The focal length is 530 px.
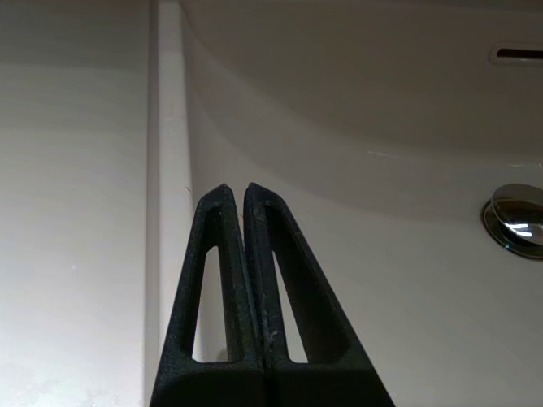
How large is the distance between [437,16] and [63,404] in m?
0.391

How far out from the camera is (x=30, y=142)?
0.337m

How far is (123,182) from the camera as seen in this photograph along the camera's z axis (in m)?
0.328

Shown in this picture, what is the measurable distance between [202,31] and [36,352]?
269 mm

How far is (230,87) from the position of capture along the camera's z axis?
42.5cm

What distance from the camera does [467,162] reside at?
0.501 m

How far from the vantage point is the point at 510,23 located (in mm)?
455

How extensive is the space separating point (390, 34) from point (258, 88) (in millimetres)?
112

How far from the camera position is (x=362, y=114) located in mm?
470

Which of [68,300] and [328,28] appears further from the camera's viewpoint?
[328,28]

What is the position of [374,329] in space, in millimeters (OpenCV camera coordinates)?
(66, 84, 357)

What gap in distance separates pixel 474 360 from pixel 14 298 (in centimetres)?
28.9

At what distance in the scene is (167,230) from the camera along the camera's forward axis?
0.223 m

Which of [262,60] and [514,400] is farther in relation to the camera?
[262,60]

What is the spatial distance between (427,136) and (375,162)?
5.4 cm

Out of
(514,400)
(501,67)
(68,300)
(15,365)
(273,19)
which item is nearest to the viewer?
(15,365)

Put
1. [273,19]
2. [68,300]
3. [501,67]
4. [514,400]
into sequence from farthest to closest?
[501,67]
[273,19]
[514,400]
[68,300]

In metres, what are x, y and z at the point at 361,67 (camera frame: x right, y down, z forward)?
(0.071, -0.110, 0.450)

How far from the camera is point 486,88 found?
480mm

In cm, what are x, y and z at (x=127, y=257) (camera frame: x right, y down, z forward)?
(-8.3, 3.1, 29.0)

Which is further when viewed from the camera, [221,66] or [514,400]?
[221,66]

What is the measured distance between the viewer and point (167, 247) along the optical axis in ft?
0.710
